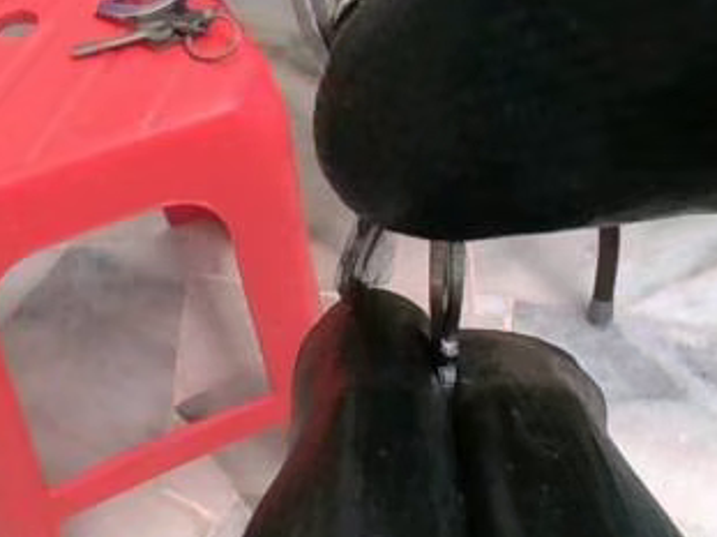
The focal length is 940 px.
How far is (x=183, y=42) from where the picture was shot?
594 millimetres

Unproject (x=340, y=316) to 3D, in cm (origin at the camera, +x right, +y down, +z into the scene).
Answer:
(-0.2, 0.5, 9.4)

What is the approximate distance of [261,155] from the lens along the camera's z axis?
1.971 ft

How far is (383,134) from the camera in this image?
2.70 inches

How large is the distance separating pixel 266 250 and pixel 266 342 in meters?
0.105

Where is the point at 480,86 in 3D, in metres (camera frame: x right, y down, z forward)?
(0.008, -0.012, 0.062)

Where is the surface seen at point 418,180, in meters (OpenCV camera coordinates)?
(0.004, -0.006, 0.068)

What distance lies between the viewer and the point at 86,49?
1.917ft

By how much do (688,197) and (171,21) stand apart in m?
0.572

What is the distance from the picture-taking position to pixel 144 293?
3.374ft

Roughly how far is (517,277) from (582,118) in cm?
102.3

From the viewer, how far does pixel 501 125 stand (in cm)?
6.2

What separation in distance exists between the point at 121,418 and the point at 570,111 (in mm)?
921

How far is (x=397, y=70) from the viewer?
6.7 centimetres

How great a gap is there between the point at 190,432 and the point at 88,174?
0.317 m

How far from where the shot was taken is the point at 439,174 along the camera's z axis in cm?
6.6

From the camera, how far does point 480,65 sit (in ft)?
0.202

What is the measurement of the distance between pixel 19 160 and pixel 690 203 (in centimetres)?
51.6
